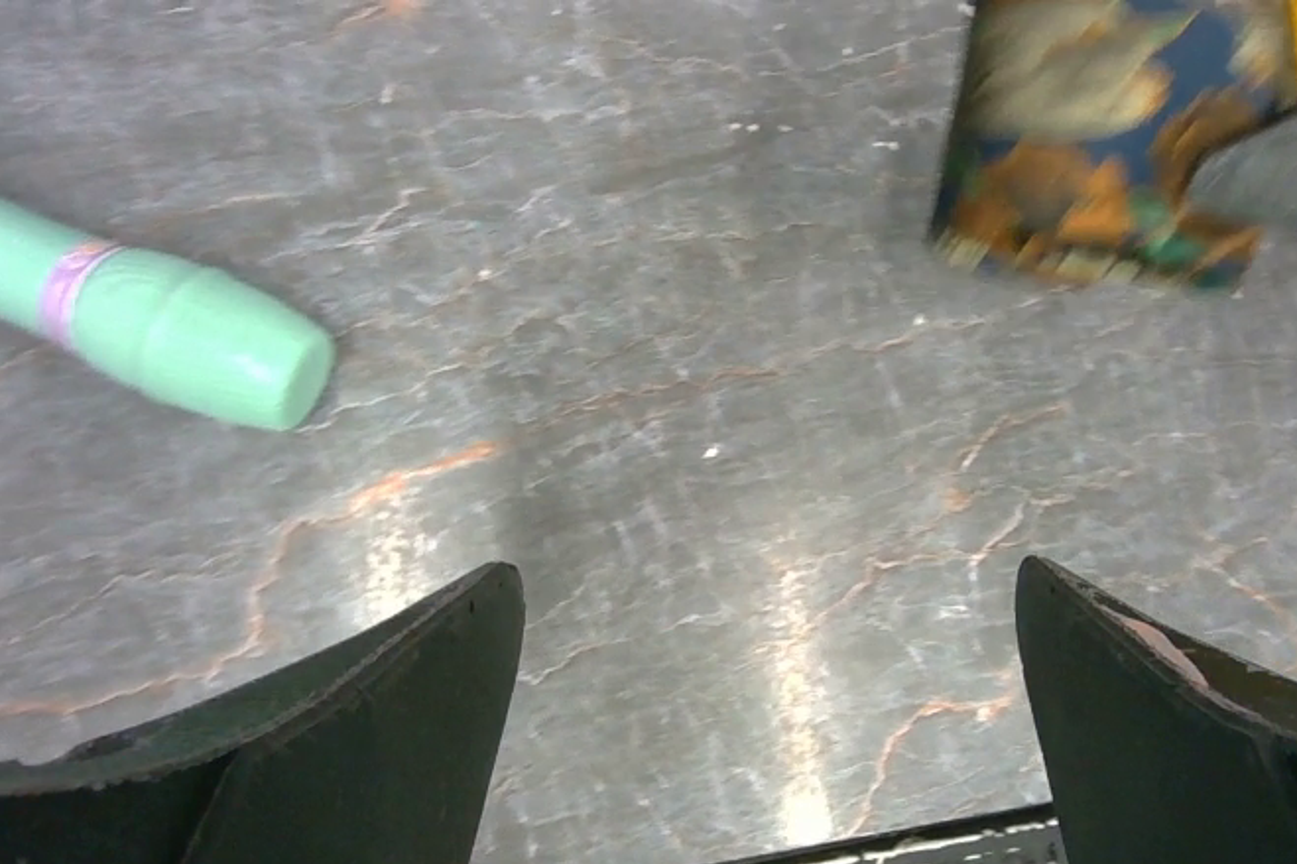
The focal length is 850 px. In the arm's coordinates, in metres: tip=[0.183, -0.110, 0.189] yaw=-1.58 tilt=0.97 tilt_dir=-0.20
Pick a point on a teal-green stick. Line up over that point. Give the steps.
Teal-green stick: at (164, 323)
Going straight down, the gripper lands at: (642, 550)
Gap right in the picture ≈ -0.146 m
Gap up in the picture ≈ 0.069 m
Picture right, in the arm's axes = (cos(yaw), sin(yaw)) = (cos(-1.58), sin(-1.58)) = (-0.009, -1.000)
Picture up, in the arm's axes = (-sin(yaw), cos(yaw)) = (1.000, -0.009)
Move = gap right × picture right + gap up × picture up = -0.146 × (-0.009, -1.000) + 0.069 × (1.000, -0.009) = (0.070, 0.145) m
Goal = tip + move = (0.183, -0.110) + (0.070, 0.145) = (0.253, 0.035) m
Length of the move = √(0.070² + 0.145²) = 0.161 m
Already lined up (within 0.02 m)? 0.161 ≥ 0.02, so no
